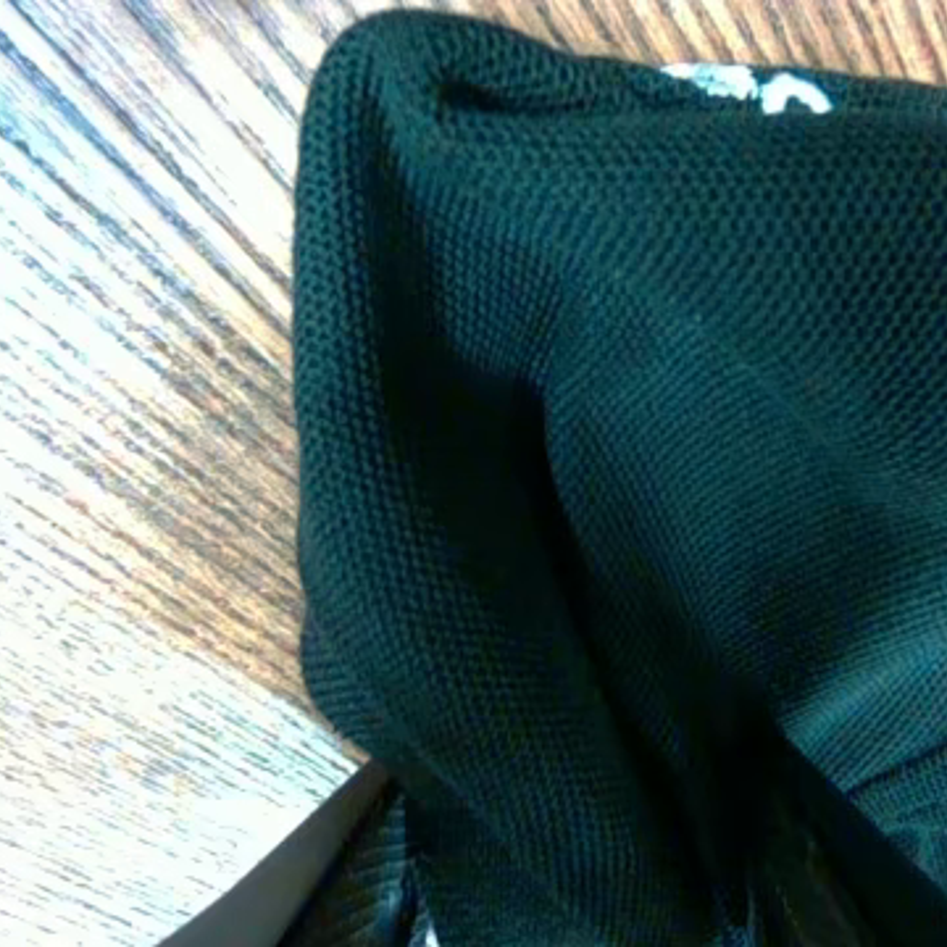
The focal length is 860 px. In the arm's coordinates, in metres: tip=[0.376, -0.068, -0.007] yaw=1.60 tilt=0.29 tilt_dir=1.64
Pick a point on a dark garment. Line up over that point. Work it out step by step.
Dark garment: pixel (872, 443)
Going straight down, the gripper lands at: (587, 777)
Gap right in the image ~ 0.021 m
Gap up in the image ~ 0.043 m
Image right, in the arm's axes = (cos(yaw), sin(yaw)) = (cos(1.60), sin(1.60)) = (-0.029, 1.000)
Image up, in the arm's axes = (-sin(yaw), cos(yaw)) = (-1.000, -0.029)
Move = gap right * image right + gap up * image up = 0.021 * (-0.029, 1.000) + 0.043 * (-1.000, -0.029) = (-0.044, 0.020) m
New position = tip + move = (0.376, -0.068) + (-0.044, 0.020) = (0.332, -0.048) m
Length of the move = sqrt((-0.044)**2 + 0.020**2) = 0.048 m
Lined up before moving (within 0.02 m)? 0.048 >= 0.02, so no
